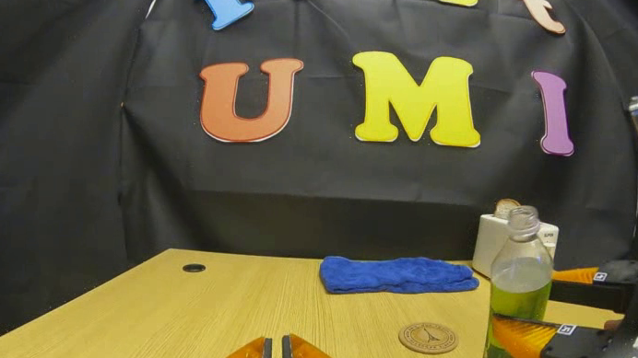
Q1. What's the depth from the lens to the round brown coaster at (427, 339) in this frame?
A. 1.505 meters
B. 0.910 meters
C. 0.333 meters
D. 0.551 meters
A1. C

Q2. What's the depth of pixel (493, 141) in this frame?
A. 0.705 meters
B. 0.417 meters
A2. A

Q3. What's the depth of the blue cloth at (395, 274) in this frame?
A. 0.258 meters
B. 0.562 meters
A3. B

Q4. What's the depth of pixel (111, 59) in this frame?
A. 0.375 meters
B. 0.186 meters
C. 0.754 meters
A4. C

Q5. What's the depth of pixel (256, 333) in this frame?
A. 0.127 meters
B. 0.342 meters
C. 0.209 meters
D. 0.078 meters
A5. B

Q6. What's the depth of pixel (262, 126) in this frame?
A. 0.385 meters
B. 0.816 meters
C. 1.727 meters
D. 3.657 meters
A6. B

